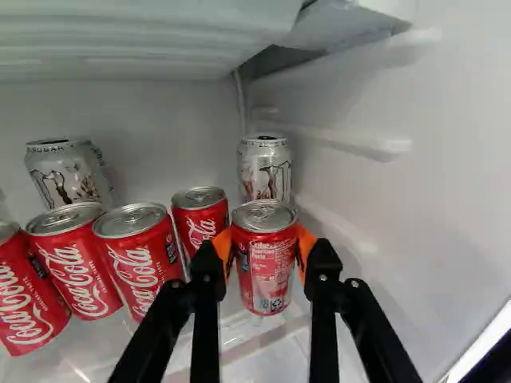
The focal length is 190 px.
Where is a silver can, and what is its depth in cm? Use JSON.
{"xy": [265, 161], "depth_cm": 19.8}
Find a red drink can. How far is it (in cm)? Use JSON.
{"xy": [133, 233], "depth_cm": 14.4}
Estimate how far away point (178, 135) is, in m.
0.316
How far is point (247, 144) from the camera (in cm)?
20.2
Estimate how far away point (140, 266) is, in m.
0.150
